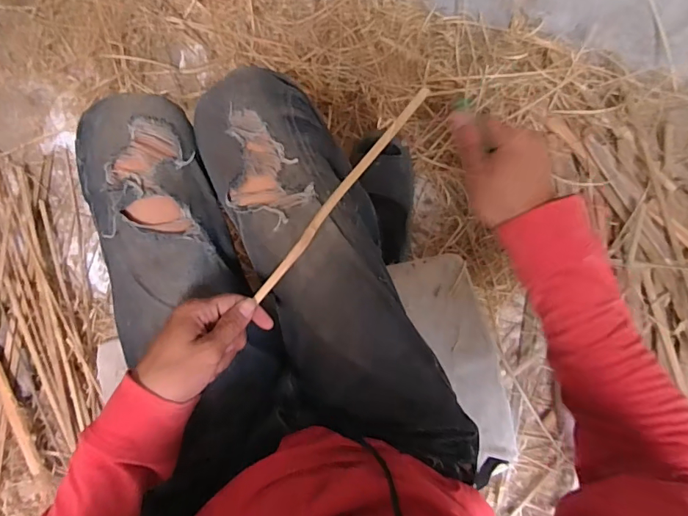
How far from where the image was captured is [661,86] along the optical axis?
3.143ft

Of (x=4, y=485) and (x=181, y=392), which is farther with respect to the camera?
(x=4, y=485)

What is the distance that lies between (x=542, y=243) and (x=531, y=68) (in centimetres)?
64.4

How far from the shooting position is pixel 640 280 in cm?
89.9

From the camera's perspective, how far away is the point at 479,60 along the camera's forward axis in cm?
91.8

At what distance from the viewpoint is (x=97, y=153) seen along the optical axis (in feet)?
1.400

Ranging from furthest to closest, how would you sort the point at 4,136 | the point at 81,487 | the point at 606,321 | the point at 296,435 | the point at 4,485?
the point at 4,136
the point at 4,485
the point at 296,435
the point at 606,321
the point at 81,487

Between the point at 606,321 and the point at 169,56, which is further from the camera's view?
the point at 169,56

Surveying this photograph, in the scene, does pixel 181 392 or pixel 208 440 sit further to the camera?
pixel 208 440

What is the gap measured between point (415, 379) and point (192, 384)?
227 mm

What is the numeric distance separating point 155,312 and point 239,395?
136 millimetres

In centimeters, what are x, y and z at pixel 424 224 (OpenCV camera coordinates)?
(15.9, -6.8, 93.2)

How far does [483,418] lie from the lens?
2.231 ft

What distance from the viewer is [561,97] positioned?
0.941 metres

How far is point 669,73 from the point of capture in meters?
0.959

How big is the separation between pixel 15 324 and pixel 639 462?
994mm

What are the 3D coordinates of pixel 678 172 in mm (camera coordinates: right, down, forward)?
(676, -174, 957)

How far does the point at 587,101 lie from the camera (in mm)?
933

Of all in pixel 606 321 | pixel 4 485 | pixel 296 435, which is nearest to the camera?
pixel 606 321

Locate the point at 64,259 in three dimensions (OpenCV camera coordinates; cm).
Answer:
(-56.1, 0.3, 88.8)

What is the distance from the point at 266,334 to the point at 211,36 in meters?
0.754

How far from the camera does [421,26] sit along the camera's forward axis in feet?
3.005

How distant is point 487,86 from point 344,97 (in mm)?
272
